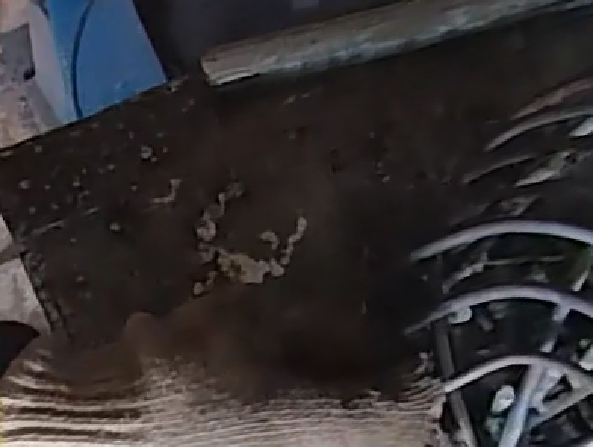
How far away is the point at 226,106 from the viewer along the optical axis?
1.301ft

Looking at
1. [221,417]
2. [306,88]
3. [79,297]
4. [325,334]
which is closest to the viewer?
[221,417]

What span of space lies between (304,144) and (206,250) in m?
0.068

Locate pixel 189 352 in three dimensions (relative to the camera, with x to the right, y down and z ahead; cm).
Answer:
(-3.3, 3.9, 26.5)

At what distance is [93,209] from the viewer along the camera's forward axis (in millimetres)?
372

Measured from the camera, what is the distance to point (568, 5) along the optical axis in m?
0.413

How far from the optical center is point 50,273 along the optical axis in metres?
0.360

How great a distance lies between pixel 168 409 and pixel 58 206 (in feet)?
0.486

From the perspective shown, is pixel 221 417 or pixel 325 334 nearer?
pixel 221 417

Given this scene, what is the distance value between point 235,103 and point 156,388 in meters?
0.177

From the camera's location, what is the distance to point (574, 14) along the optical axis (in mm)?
422

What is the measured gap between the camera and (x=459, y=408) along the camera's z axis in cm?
28.1

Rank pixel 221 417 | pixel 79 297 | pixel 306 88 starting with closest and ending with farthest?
pixel 221 417, pixel 79 297, pixel 306 88

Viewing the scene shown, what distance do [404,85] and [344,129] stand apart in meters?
0.040

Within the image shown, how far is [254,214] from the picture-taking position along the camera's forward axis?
14.84 inches

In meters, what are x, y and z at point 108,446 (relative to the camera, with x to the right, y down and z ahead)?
(-0.054, 0.063, 0.248)

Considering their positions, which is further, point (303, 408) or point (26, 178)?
point (26, 178)

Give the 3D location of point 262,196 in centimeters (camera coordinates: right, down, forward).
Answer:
(-1.5, -1.2, 38.2)

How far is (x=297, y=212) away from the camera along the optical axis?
1.251 feet

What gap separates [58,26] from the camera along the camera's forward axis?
3.814 feet

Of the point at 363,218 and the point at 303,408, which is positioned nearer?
the point at 303,408

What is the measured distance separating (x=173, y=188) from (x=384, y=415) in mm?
156
